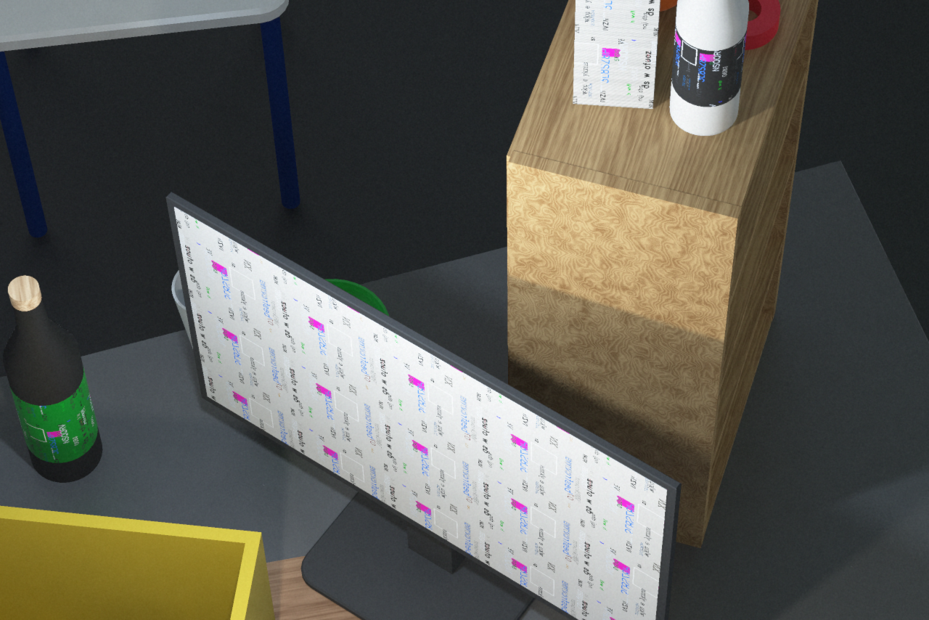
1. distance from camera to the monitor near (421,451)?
around 2.56 m
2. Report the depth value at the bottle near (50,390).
around 2.69 m
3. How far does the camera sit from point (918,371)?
around 2.89 m
